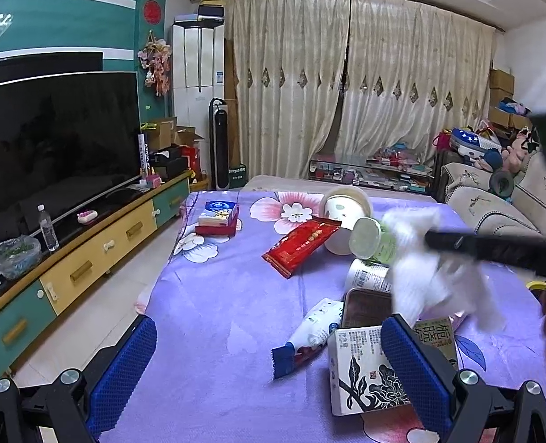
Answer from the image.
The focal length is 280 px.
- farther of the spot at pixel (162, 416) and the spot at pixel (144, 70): the spot at pixel (144, 70)
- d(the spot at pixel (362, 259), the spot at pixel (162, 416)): 27.5 cm
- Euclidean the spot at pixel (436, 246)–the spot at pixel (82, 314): 152.7 cm
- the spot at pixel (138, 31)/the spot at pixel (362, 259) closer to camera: the spot at pixel (362, 259)
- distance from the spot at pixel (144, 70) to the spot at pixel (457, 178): 277.1 cm
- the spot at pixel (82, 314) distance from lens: 112.6 cm
